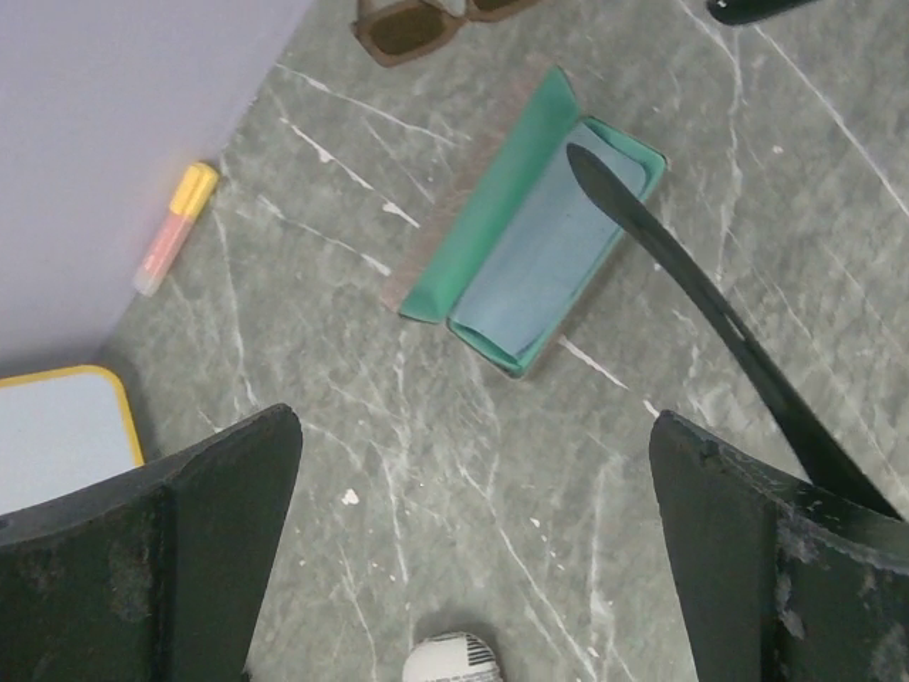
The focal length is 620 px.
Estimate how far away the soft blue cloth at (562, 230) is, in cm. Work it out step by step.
Real size ≈ 14.2 cm
Edge pixels: (490, 341), (616, 150)
Size in the image = √((616 − 490)² + (341 − 150)²) = 229 px
Distance = focal length × real size / size in the image = 620 × 14.2 / 229 = 38.4 cm
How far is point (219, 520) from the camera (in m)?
0.11
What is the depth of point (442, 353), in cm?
41.5
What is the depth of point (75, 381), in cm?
47.4
